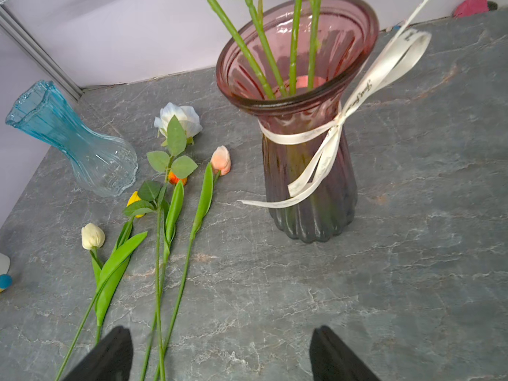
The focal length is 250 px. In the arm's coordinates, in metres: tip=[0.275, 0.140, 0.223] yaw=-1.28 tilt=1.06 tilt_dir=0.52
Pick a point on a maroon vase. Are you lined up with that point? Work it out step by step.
Maroon vase: pixel (313, 221)
Going straight down, the gripper lands at: (292, 357)
Gap right in the image ≈ 0.046 m
Gap up in the image ≈ 0.117 m
Image right, in the arm's axes = (cos(yaw), sin(yaw)) = (cos(-1.28), sin(-1.28)) = (0.287, -0.958)
Image up, in the arm's axes = (-sin(yaw), cos(yaw)) = (0.958, 0.287)
Move = gap right × image right + gap up × image up = 0.046 × (0.287, -0.958) + 0.117 × (0.958, 0.287) = (0.125, -0.010) m
Target = tip + move = (0.275, 0.140) + (0.125, -0.010) = (0.400, 0.130) m
Length of the move = √(0.125² + (-0.010)²) = 0.125 m
Lined up (within 0.02 m)? 0.125 ≥ 0.02, so no
